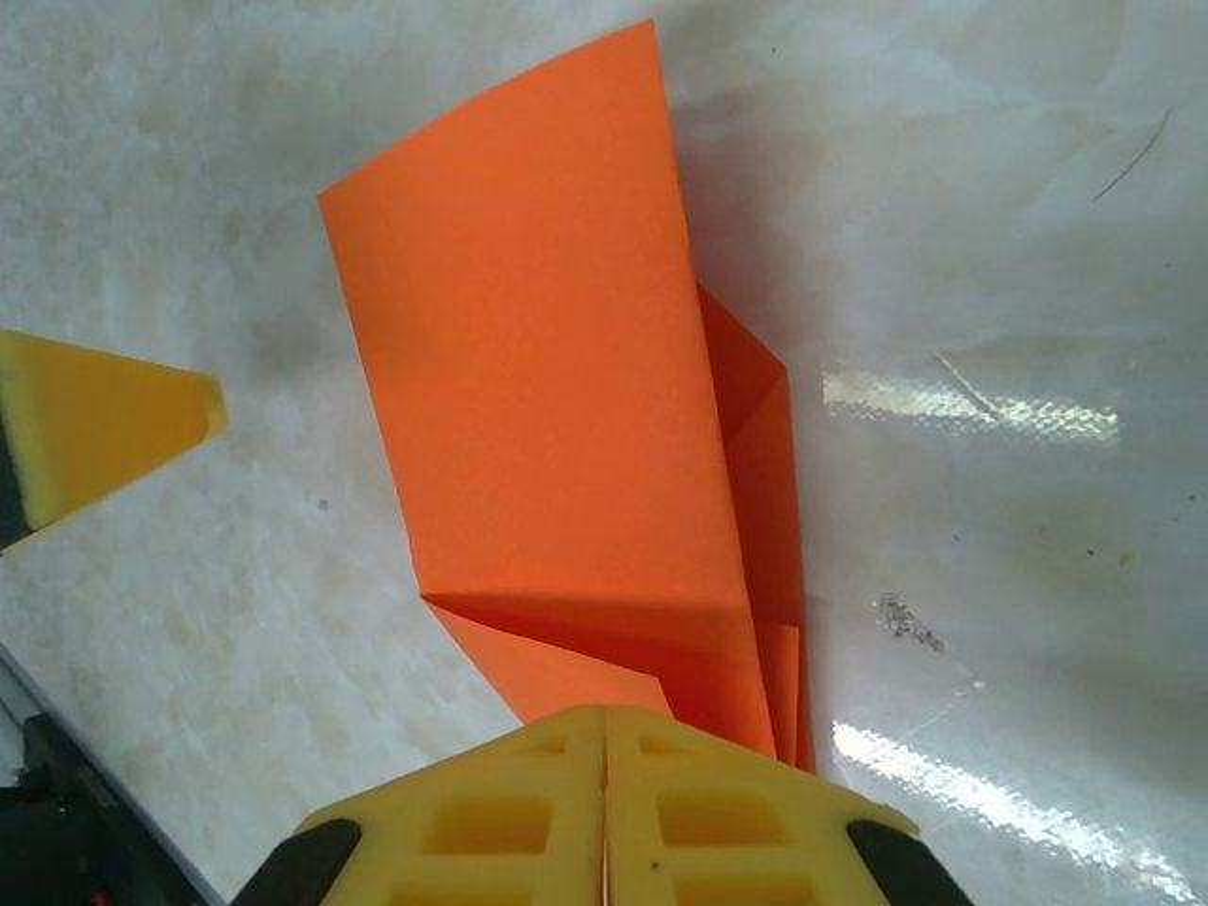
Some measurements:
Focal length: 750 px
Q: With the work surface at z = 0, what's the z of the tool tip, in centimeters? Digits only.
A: 5.8
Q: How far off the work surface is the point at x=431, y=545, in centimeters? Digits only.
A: 2.1
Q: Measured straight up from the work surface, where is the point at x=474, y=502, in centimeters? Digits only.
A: 2.4
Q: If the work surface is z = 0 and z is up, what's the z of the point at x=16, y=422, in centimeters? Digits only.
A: 9.5
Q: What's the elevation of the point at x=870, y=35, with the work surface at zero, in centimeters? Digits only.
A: 0.0
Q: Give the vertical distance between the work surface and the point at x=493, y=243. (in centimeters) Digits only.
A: 3.4
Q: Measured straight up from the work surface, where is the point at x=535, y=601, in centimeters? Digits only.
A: 2.2
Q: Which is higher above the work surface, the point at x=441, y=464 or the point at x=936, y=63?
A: point at x=441, y=464
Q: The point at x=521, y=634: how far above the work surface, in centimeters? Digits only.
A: 2.2
